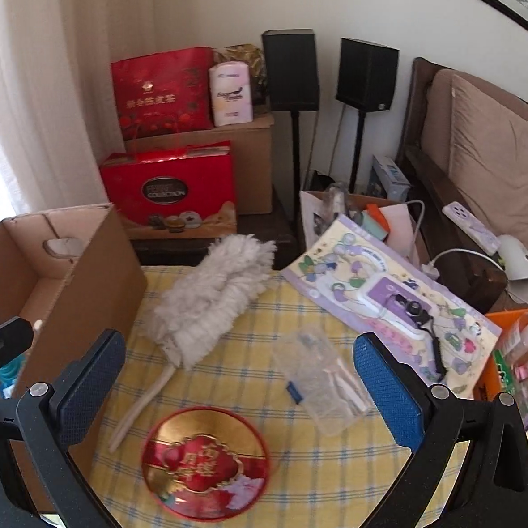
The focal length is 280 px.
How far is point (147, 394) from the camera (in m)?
0.261
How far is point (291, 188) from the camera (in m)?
1.024
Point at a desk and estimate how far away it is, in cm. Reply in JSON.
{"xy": [291, 313], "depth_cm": 34.4}
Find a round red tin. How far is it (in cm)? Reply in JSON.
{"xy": [204, 463], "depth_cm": 17.8}
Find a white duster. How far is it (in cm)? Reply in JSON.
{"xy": [211, 295], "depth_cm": 30.5}
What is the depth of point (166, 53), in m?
0.488
